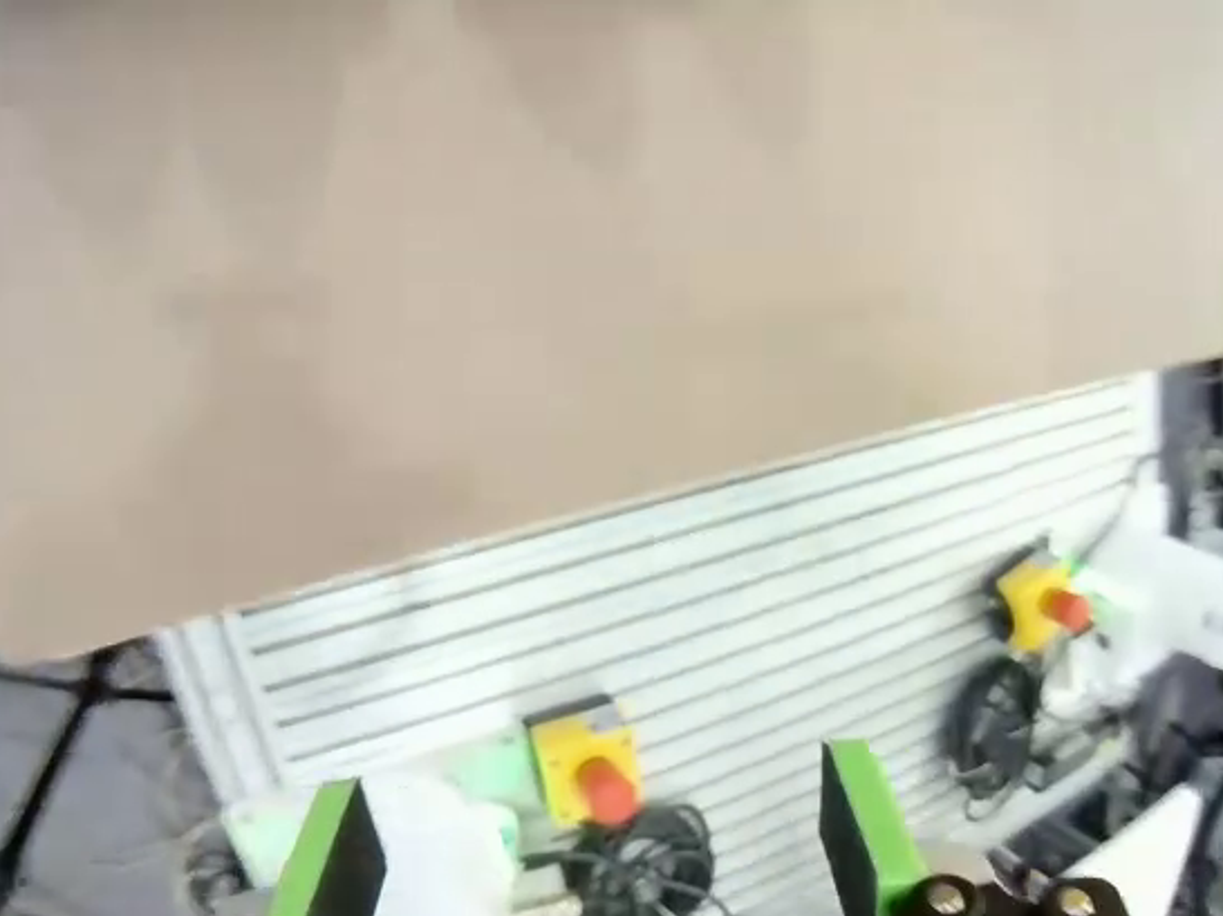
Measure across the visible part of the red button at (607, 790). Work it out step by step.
Physical size ~ 5.1 cm
Edge pixels: (592, 760), (623, 822)
Size in pixels = sqrt((623 - 592)**2 + (822 - 760)**2) = 69 px
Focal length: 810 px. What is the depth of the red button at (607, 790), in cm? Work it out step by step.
Distance = focal length * physical size / size in pixels = 810 * 5.1 / 69 = 59.9 cm
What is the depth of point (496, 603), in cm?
60.4
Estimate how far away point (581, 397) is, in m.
0.437
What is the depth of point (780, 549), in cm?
67.6
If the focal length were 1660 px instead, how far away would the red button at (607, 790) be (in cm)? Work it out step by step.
Distance = focal length * physical size / size in pixels = 1660 * 5.1 / 69 = 122.7 cm
